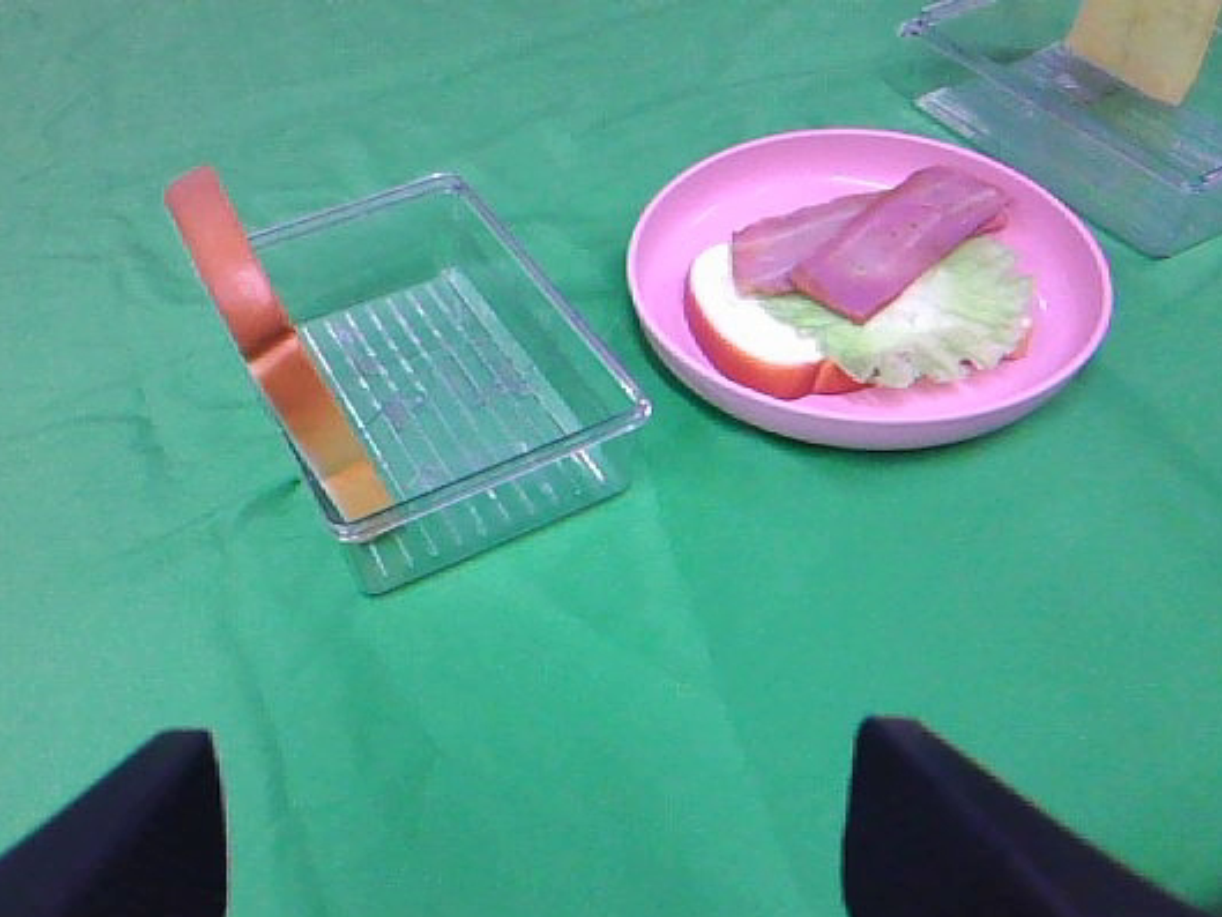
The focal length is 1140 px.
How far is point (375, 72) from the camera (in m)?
0.72
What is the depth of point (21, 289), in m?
0.59
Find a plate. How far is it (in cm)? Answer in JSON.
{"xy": [788, 172], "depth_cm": 58.3}
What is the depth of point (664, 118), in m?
0.66
